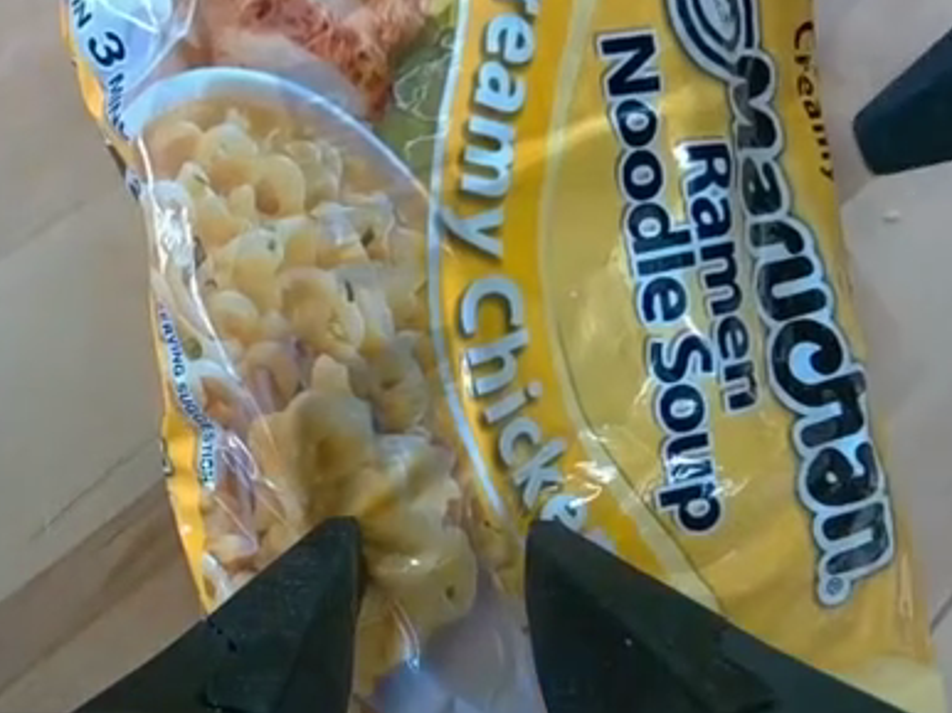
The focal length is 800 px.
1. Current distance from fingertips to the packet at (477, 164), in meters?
~0.051 meters
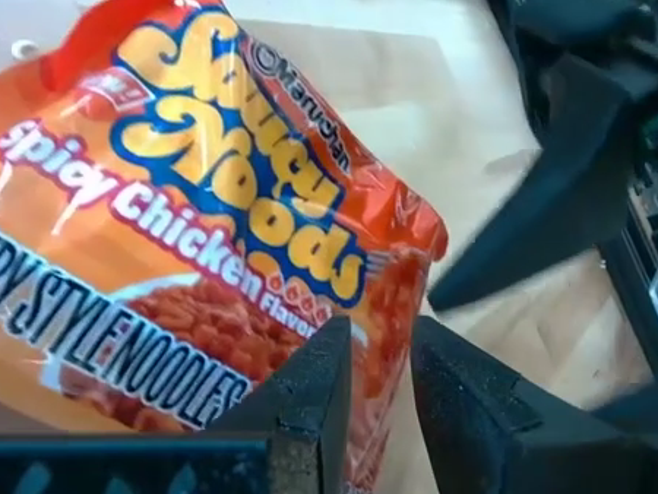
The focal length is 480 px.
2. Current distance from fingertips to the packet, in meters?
~0.060 meters
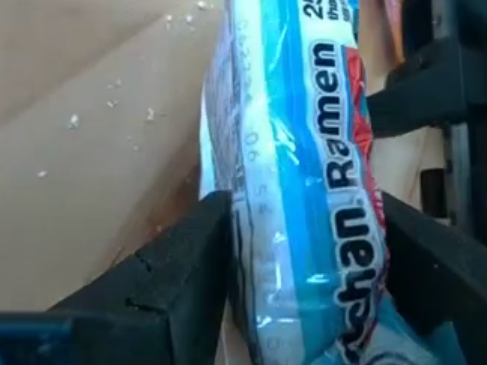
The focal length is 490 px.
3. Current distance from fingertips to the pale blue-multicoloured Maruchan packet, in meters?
~0.038 meters
